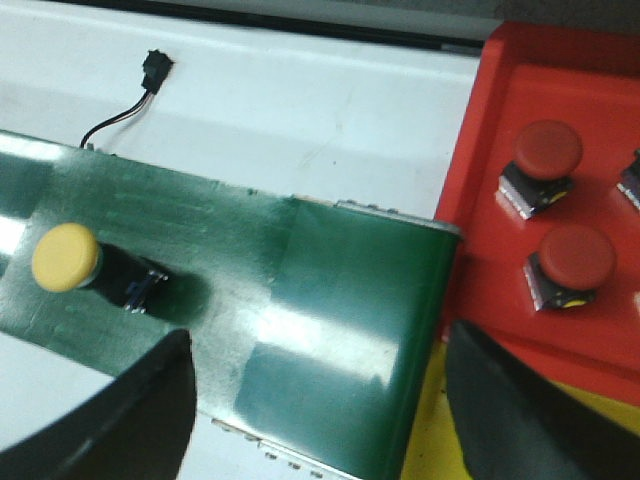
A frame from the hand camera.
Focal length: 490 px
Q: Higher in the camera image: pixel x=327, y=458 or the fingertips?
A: The fingertips.
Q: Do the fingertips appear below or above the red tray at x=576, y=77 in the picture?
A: Below.
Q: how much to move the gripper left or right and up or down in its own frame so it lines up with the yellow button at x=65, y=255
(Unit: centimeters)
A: Left 14.0 centimeters; down 3.7 centimeters.
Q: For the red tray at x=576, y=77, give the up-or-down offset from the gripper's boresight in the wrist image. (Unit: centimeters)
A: Up 4.6 centimeters.
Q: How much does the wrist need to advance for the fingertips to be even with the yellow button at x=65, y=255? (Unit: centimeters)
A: 14.7 centimeters.
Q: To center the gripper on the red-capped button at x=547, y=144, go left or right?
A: Right.
